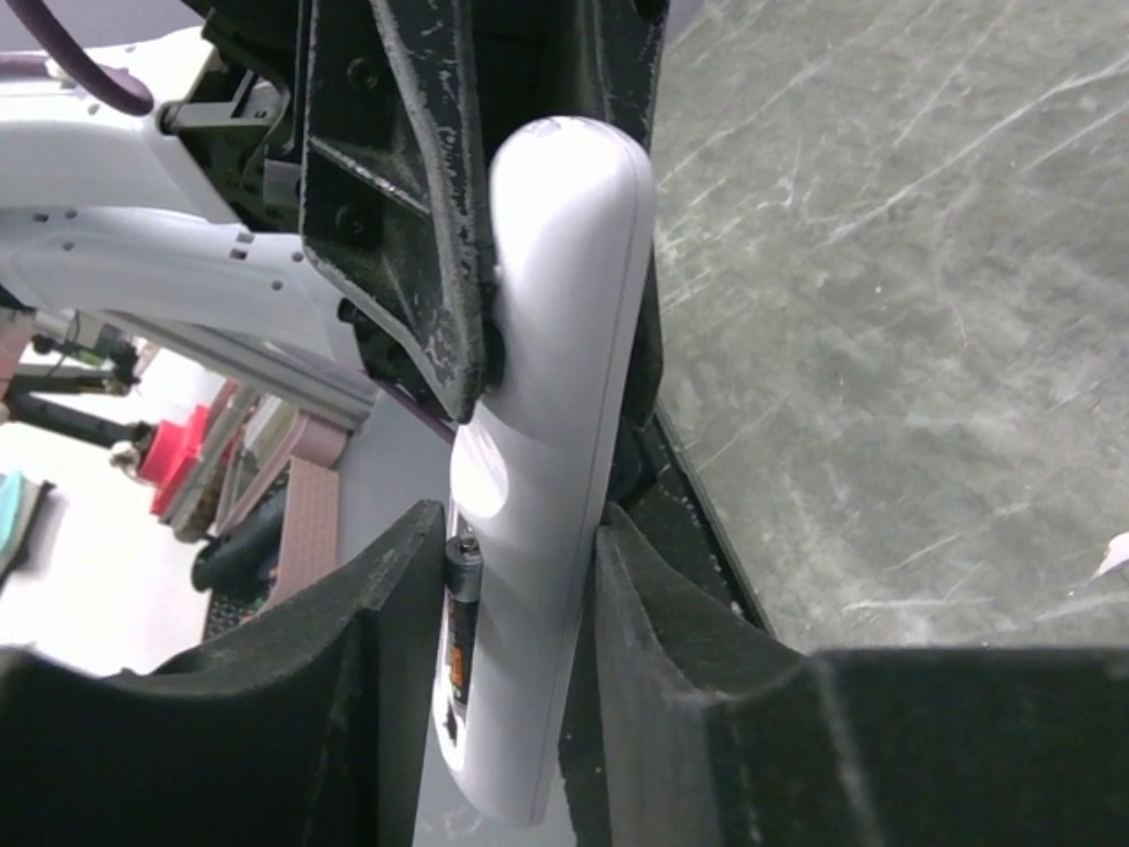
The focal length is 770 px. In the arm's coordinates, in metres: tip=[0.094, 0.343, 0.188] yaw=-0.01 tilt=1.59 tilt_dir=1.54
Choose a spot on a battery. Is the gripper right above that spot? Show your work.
Battery: pixel (463, 551)
Going straight down, the gripper lands at: (517, 516)
Offset right in the image ≈ -0.008 m
Offset up in the image ≈ -0.007 m
Image right, in the arm's axes = (cos(yaw), sin(yaw)) = (cos(-0.01), sin(-0.01)) = (1.000, -0.010)
Image up, in the arm's axes = (-sin(yaw), cos(yaw)) = (0.010, 1.000)
Move = offset right * image right + offset up * image up = -0.008 * (1.000, -0.010) + (-0.007) * (0.010, 1.000) = (-0.008, -0.007) m
New position = tip + move = (0.094, 0.343) + (-0.008, -0.007) = (0.086, 0.336) m
Distance to move = sqrt((-0.008)^2 + (-0.007)^2) = 0.011 m
Lined up (within 0.02 m)? 0.011 < 0.02, so yes
